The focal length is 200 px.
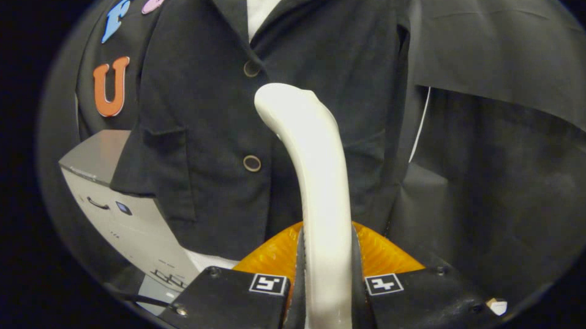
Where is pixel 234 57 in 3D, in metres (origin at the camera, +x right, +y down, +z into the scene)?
(-0.073, -0.132, 0.182)

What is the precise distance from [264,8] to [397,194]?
0.971m

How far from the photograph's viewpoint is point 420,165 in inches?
29.92

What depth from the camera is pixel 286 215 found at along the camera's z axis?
27.4 centimetres

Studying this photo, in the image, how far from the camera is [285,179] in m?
0.250

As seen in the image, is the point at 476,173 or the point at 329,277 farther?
the point at 476,173

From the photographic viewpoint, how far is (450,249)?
0.569m

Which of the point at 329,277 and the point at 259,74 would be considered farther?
the point at 259,74

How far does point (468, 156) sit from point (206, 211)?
0.789 m

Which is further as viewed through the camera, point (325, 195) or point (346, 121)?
point (346, 121)

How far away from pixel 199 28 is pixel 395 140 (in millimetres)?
347

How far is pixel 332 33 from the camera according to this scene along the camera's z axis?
18.9cm

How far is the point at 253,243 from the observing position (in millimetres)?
275

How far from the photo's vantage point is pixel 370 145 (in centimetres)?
23.8

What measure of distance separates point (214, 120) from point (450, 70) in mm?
701

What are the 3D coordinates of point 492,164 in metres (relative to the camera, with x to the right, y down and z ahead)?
(0.633, 0.026, 0.388)

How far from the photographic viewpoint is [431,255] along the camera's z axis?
663 mm
